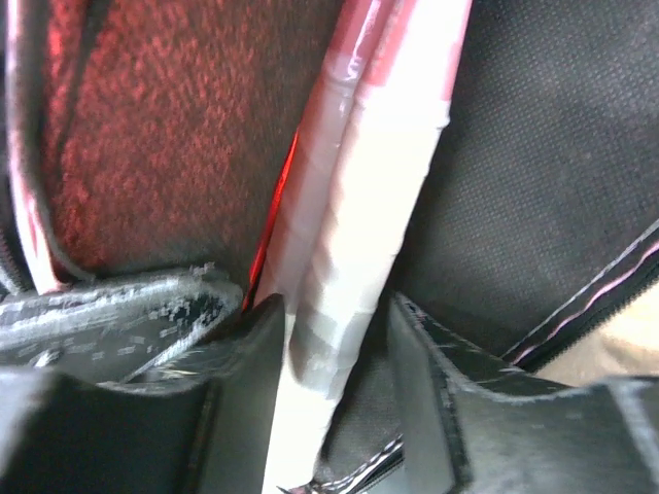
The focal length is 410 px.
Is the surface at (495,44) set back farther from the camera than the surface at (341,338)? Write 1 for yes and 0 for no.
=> 0
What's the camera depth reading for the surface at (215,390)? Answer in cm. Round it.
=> 7 centimeters from the camera.
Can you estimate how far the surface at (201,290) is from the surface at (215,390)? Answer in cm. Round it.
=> Looks like 2 centimeters.
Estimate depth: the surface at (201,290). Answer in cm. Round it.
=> Depth: 9 centimeters.
